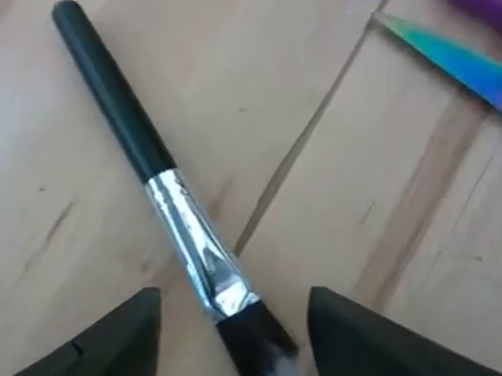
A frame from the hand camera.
[request] wrist camera: gripper needs up or down to point at the paintbrush at pixel (263, 350)?
[reply] Down.
[request] How far past the fingertips, in the pointing direction, is the silver ferrule at pixel (218, 282)?
[reply] ~1.1 cm.
[request] Where does the paintbrush at pixel (263, 350) sit laterally compared with the fingertips?
[reply] 0.8 cm right.
[request] Sideways move to line up with the silver ferrule at pixel (218, 282), please.
[reply] 0.4 cm left.
